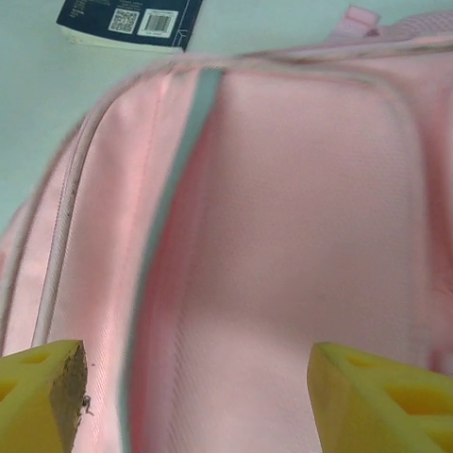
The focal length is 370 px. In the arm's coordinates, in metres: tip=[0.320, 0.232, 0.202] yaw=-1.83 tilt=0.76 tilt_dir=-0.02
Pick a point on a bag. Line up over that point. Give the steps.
Bag: at (244, 209)
Going straight down, the gripper lands at: (229, 346)
Error right in the picture ≈ 0.007 m
Error up in the picture ≈ 0.058 m
Picture right, in the arm's axes = (cos(yaw), sin(yaw)) = (cos(-1.83), sin(-1.83)) = (-0.256, -0.967)
Picture up, in the arm's axes = (-sin(yaw), cos(yaw)) = (0.967, -0.256)
Move = error right × picture right + error up × picture up = 0.007 × (-0.256, -0.967) + 0.058 × (0.967, -0.256) = (0.054, -0.022) m
Target = tip + move = (0.320, 0.232) + (0.054, -0.022) = (0.374, 0.210) m
Length of the move = √(0.054² + (-0.022)²) = 0.058 m
Lined up already (within 0.02 m)? 0.058 ≥ 0.02, so no
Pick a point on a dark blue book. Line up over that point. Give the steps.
Dark blue book: at (142, 24)
Going straight down, the gripper lands at: (229, 346)
Error right in the picture ≈ -0.093 m
Error up in the picture ≈ 0.287 m
Picture right, in the arm's axes = (cos(yaw), sin(yaw)) = (cos(-1.83), sin(-1.83)) = (-0.256, -0.967)
Picture up, in the arm's axes = (-sin(yaw), cos(yaw)) = (0.967, -0.256)
Move = error right × picture right + error up × picture up = -0.093 × (-0.256, -0.967) + 0.287 × (0.967, -0.256) = (0.301, 0.016) m
Target = tip + move = (0.320, 0.232) + (0.301, 0.016) = (0.621, 0.248) m
Length of the move = √(0.301² + 0.016²) = 0.301 m
Lined up already (within 0.02 m)? 0.301 ≥ 0.02, so no
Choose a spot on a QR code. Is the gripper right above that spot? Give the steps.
QR code: at (123, 23)
Going straight down, the gripper lands at: (229, 346)
Error right in the picture ≈ -0.111 m
Error up in the picture ≈ 0.291 m
Picture right, in the arm's axes = (cos(yaw), sin(yaw)) = (cos(-1.83), sin(-1.83)) = (-0.256, -0.967)
Picture up, in the arm's axes = (-sin(yaw), cos(yaw)) = (0.967, -0.256)
Move = error right × picture right + error up × picture up = -0.111 × (-0.256, -0.967) + 0.291 × (0.967, -0.256) = (0.310, 0.033) m
Target = tip + move = (0.320, 0.232) + (0.310, 0.033) = (0.630, 0.265) m
Length of the move = √(0.310² + 0.033²) = 0.312 m
Lined up (within 0.02 m)? 0.312 ≥ 0.02, so no
